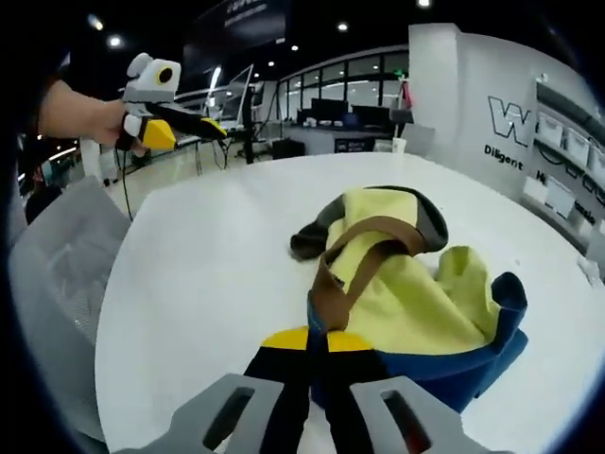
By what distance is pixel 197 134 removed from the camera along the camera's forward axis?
21.4cm

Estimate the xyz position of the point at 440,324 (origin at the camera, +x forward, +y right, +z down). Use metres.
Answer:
(0.125, 0.101, 0.070)

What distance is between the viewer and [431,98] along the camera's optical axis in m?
1.66

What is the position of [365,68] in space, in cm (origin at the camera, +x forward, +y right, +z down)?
(290.8, 105.0, -343.8)

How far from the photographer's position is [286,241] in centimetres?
26.1

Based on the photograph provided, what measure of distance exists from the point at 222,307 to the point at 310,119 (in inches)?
108.19

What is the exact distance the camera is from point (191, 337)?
0.14 metres

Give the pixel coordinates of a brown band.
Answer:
[353,265]

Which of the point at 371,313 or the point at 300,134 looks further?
the point at 300,134

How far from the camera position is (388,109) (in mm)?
2373

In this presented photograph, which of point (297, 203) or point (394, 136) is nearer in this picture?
point (297, 203)

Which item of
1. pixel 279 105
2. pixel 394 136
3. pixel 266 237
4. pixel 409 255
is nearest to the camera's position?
pixel 409 255

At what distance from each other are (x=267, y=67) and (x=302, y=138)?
4.51m

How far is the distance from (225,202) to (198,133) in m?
0.17

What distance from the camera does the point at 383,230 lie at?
0.16 m

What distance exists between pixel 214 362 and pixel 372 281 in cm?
14.6

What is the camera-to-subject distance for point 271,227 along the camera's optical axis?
290mm

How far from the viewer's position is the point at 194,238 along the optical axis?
0.26 metres
